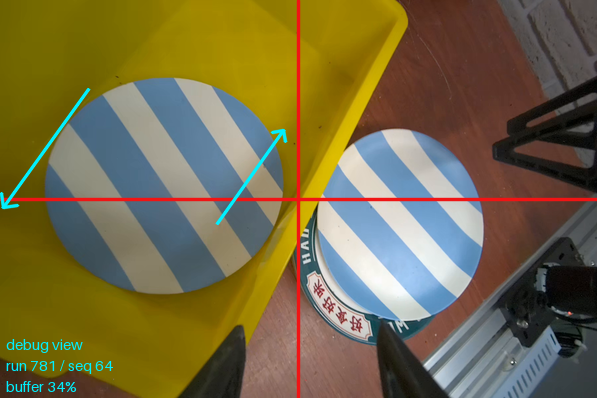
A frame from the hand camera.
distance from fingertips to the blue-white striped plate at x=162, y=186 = 20.0 centimeters.
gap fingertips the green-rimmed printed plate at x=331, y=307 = 15.2 centimeters.
